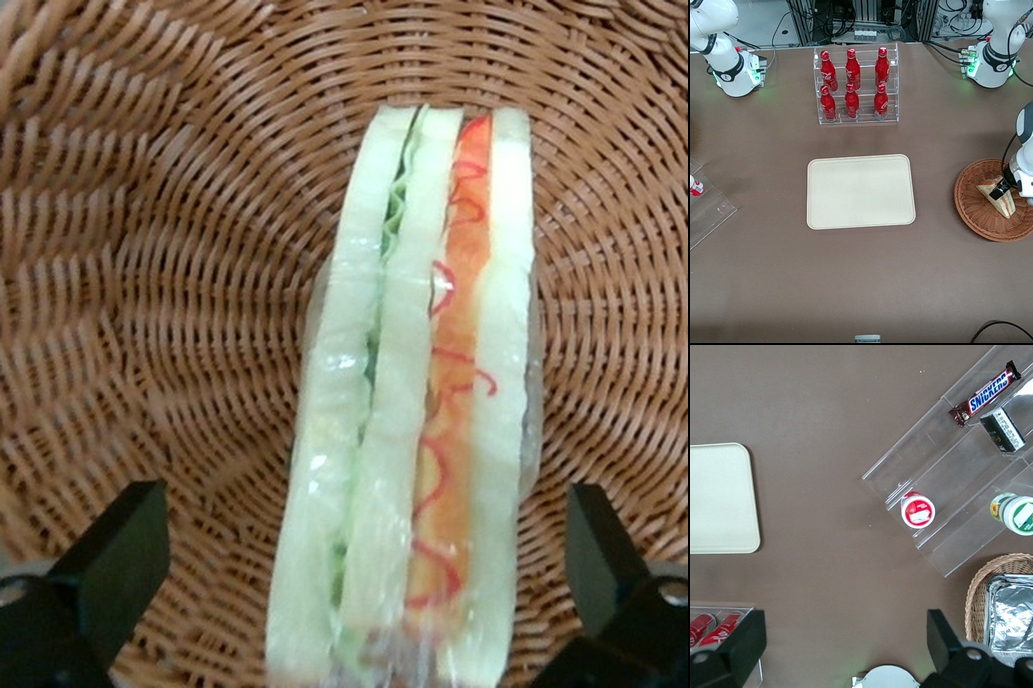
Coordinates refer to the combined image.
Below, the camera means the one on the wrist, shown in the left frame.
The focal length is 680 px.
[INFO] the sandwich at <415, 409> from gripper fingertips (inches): 1.2
